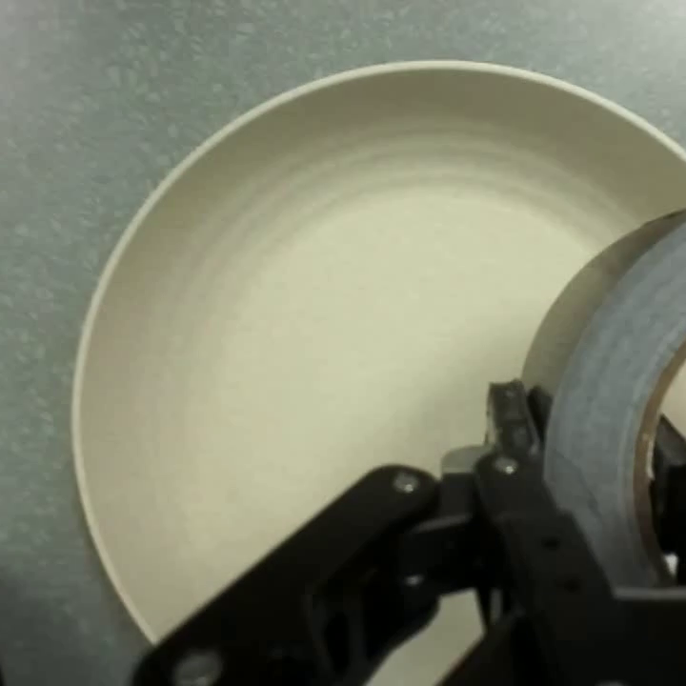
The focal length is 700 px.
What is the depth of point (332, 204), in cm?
26.0
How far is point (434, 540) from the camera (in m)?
0.118
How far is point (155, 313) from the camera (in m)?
0.256
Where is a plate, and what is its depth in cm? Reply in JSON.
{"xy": [347, 258], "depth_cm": 26.3}
